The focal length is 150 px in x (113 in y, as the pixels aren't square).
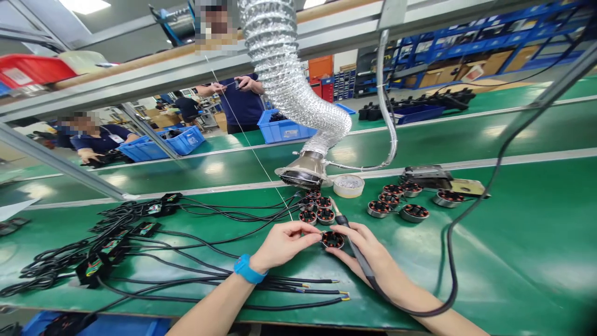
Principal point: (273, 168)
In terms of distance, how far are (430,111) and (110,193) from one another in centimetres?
167.8

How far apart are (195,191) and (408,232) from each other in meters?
0.725

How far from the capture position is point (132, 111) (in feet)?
2.482

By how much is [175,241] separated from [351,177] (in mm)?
589

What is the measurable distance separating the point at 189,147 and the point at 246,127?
0.479 meters

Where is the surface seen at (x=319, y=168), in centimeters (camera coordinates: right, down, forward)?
(13.9, 0.2, 44.2)

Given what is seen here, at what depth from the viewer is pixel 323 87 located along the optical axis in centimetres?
348.4

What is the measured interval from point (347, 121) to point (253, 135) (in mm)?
929

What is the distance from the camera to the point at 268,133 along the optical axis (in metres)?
0.870

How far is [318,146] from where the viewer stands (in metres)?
0.457

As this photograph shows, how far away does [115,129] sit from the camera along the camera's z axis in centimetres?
142.6

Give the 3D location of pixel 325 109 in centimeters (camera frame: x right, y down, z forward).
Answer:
(11.5, -17.3, 32.6)

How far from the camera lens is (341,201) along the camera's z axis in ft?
1.426

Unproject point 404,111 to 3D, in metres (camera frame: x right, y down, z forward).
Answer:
(0.750, -0.429, 0.834)

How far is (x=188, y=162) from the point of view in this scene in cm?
106.9

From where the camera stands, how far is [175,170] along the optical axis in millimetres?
1146

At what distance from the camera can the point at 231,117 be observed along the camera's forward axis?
4.170 ft
